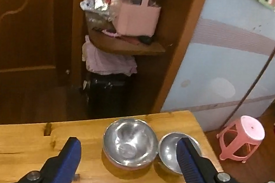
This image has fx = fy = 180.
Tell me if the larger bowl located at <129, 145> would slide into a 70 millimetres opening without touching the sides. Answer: no
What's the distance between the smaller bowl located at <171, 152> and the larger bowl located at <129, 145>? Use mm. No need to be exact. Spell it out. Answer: one hundred two millimetres
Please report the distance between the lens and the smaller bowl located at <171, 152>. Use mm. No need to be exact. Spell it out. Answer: four hundred five millimetres
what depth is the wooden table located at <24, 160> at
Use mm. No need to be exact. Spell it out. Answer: three hundred fifty-six millimetres
